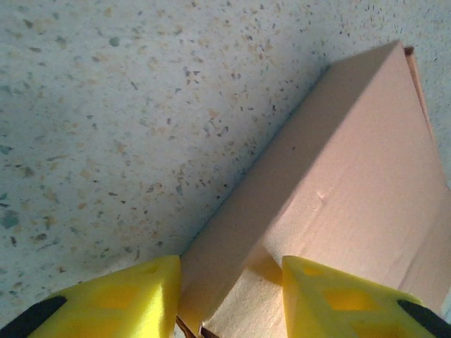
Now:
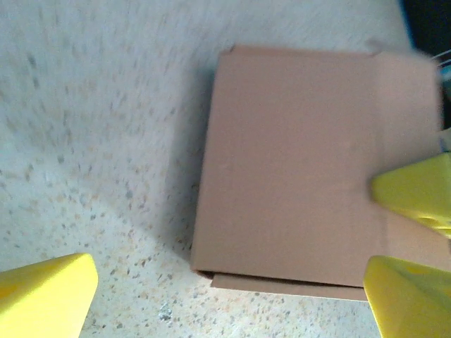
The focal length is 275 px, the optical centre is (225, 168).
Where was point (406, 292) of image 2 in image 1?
on the gripper
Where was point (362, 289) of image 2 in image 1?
moved
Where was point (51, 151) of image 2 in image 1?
out of view
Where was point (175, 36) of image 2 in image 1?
out of view
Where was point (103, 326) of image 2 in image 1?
out of view
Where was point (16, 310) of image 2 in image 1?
on the gripper
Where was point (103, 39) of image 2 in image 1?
out of view
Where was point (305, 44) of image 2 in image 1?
out of view
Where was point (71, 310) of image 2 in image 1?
on the gripper
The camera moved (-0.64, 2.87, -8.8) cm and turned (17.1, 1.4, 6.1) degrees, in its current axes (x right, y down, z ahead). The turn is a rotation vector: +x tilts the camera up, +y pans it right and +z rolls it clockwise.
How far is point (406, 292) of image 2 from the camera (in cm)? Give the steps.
In image 1: it moves with the camera, so can't triangulate
Estimated depth ≈ 7.3 cm
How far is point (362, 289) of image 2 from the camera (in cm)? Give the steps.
In image 1: it moved, so can't triangulate
Estimated depth ≈ 14.4 cm
